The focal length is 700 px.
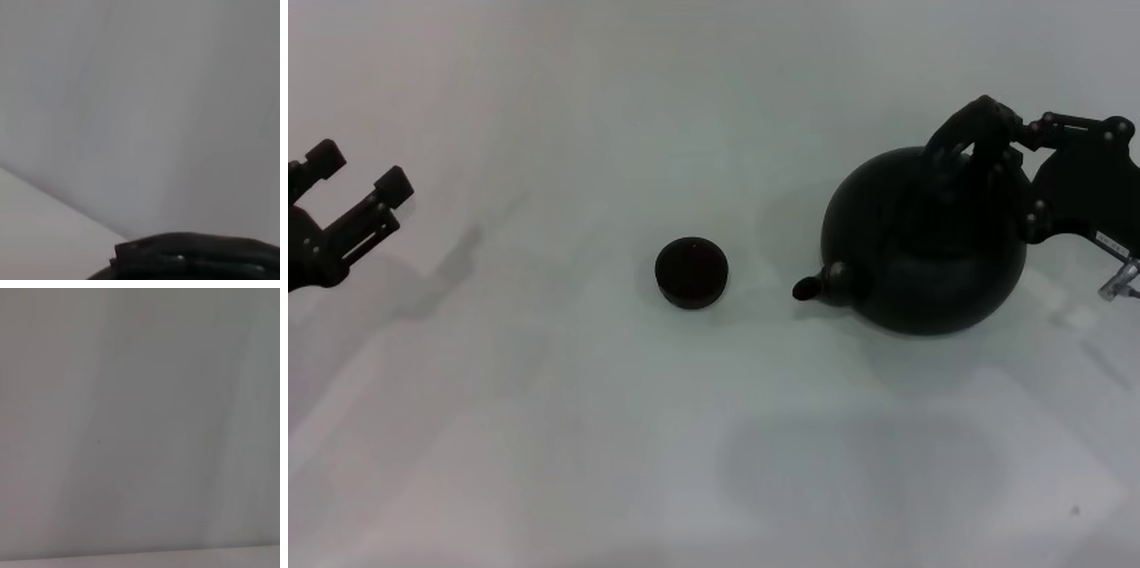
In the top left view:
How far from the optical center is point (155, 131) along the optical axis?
645mm

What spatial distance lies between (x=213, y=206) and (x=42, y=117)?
257 mm

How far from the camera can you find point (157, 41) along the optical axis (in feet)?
2.112

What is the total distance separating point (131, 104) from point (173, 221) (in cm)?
12.1

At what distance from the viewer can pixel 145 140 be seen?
655 mm

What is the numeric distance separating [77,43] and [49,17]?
0.056 metres

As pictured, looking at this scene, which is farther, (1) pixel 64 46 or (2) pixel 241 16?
(1) pixel 64 46

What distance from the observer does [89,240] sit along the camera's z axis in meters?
0.630

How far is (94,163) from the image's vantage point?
2.323ft

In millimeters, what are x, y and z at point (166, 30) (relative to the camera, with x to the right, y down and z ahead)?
(23, -100, 636)

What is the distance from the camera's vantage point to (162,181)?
0.638 meters

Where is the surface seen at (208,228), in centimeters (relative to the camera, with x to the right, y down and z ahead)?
(5.8, 7.6, 59.6)

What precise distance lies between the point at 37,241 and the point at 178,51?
0.666 feet

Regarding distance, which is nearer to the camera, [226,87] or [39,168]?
[226,87]

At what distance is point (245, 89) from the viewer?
56.9 centimetres

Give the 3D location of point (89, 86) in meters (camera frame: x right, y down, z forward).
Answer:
(-0.050, -0.054, 0.714)

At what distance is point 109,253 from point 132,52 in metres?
0.191

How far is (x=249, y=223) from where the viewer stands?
0.565 meters

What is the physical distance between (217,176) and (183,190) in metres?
0.042

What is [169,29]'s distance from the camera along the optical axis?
2.075 ft

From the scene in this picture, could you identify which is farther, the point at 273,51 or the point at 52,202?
the point at 52,202
